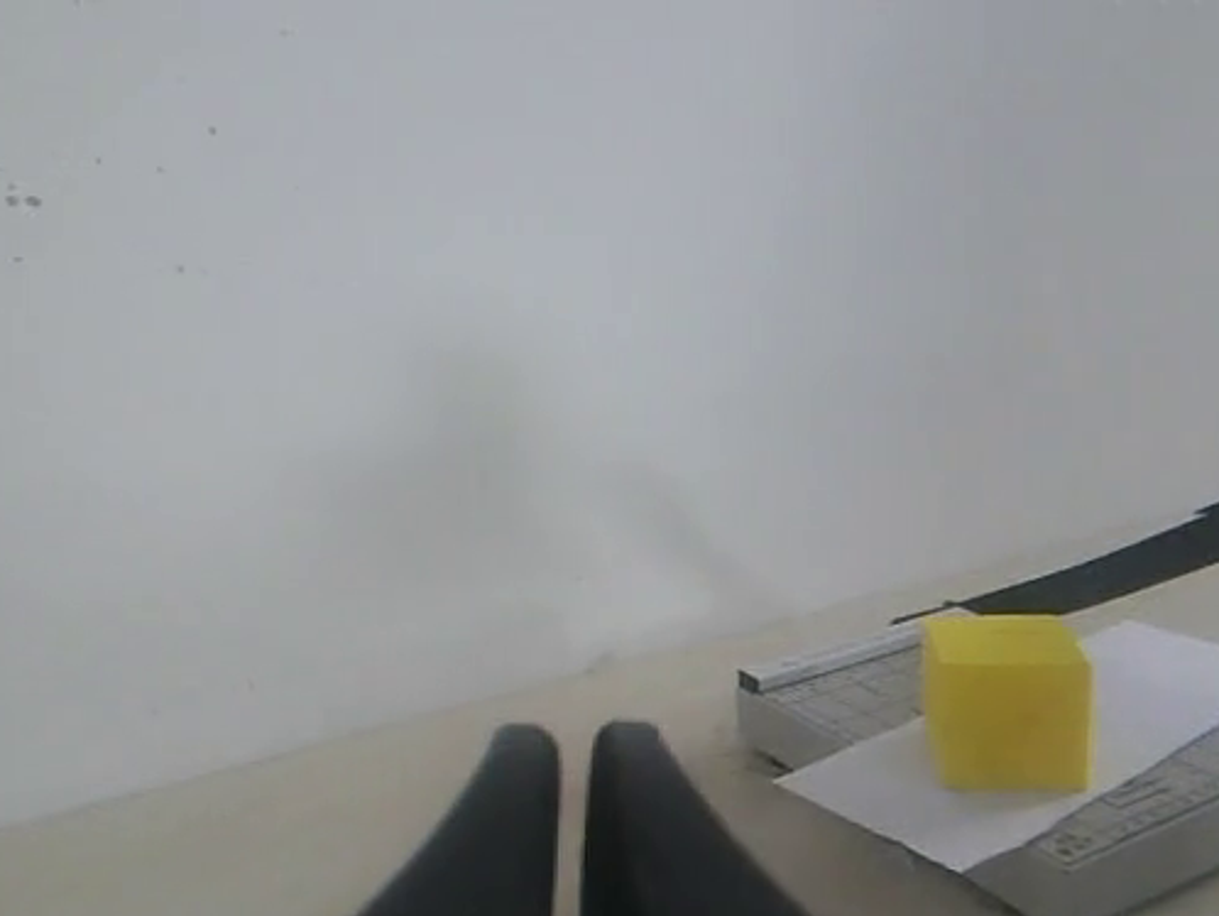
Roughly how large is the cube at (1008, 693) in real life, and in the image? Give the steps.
Physical size ≈ 8.1 cm
Edges: (1008, 615), (1008, 792)
Size in the image = 792 − 615 = 177 px
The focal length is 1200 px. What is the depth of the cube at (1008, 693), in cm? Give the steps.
Distance from the camera = focal length × physical size / size in the image = 1200 × 8.1 / 177 = 54.9 cm
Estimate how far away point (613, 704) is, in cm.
73.6
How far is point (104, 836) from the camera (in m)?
0.64
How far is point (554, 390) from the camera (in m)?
0.73
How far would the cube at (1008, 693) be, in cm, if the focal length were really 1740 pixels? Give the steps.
Distance from the camera = focal length × physical size / size in the image = 1740 × 8.1 / 177 = 79.6 cm
